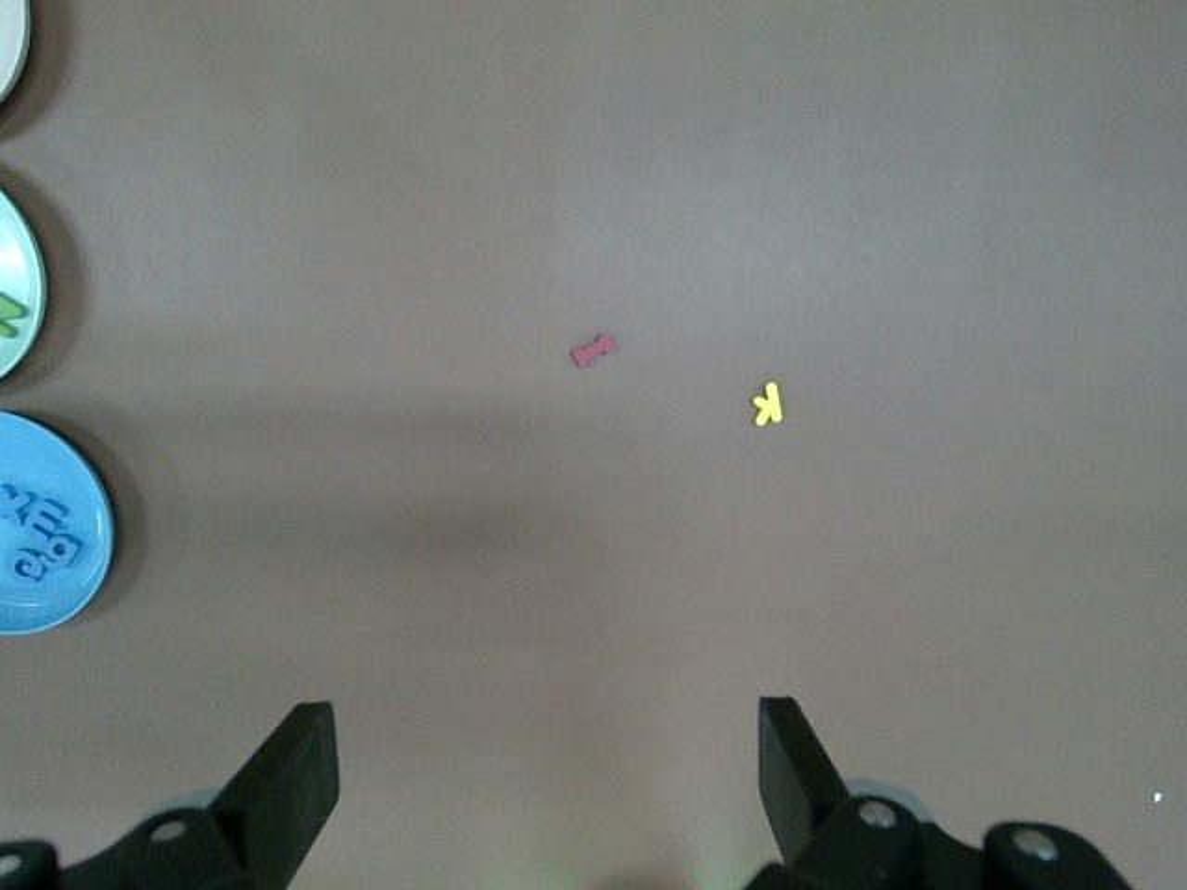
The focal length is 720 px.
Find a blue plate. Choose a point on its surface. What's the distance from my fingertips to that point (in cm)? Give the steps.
Where the fingertips would meet: pixel (550, 709), depth ~ 16.4 cm
Blue plate: pixel (56, 508), depth ~ 61.3 cm
Forward = object depth - fingertip depth = 61.3 - 16.4 = 44.9 cm
Right of the fingertips ~ -45.6 cm
Down from the fingertips ~ -0.7 cm
Distance = sqrt(forward**2 + right**2 + down**2) = sqrt(44.9**2 + (-45.6)**2 + (-0.7)**2) = 64.0 cm
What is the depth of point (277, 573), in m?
0.63
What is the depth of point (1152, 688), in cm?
63.8
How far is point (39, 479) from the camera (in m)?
0.61
